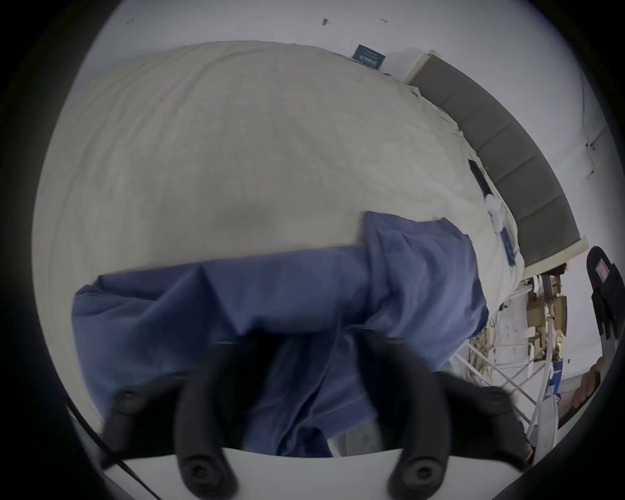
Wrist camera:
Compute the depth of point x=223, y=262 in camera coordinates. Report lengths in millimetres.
120
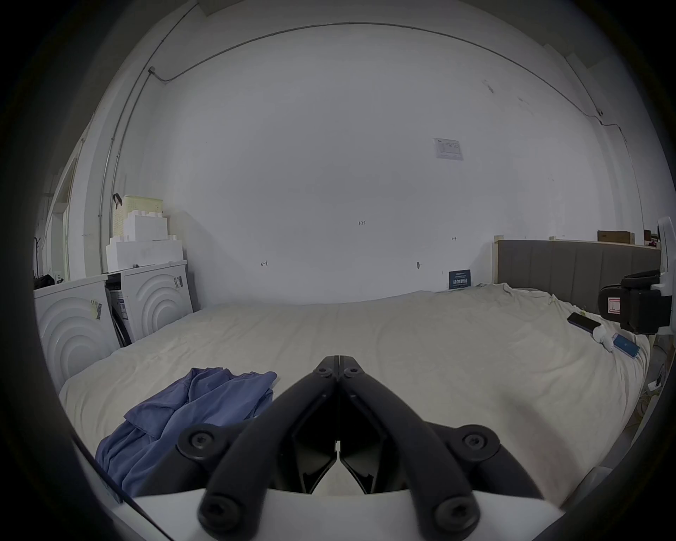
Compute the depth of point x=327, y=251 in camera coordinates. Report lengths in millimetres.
1210
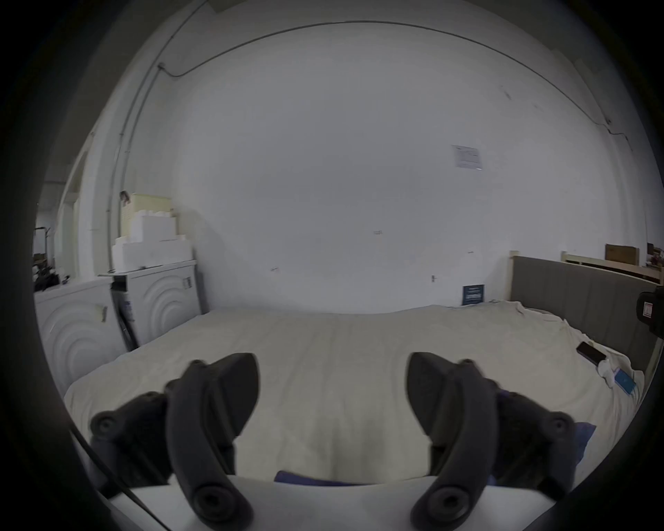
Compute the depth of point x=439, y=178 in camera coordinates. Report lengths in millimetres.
1016
